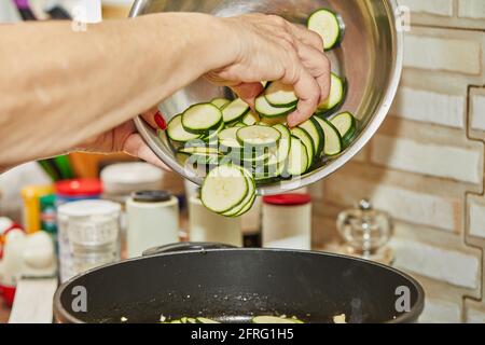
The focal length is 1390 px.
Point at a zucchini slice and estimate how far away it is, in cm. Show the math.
Position in the image: (224, 188)
Opposite edges: (207, 207), (243, 169)
Span in the image = √((243 - 207)² + (207 - 169)²) = 52 px
Actual span ≈ 4.1 cm
Depth = focal length × actual span / span in the image = 1390 × 4.1 / 52 = 109.6 cm
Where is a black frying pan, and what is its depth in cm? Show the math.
Position in the image: (241, 289)
Opposite edges: (57, 292), (419, 286)
Span in the image = √((419 - 57)² + (292 - 286)²) = 362 px
Actual span ≈ 30.2 cm
Depth = focal length × actual span / span in the image = 1390 × 30.2 / 362 = 116.0 cm
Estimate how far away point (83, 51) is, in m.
0.965
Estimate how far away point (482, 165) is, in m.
1.319
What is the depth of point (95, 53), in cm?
96.9
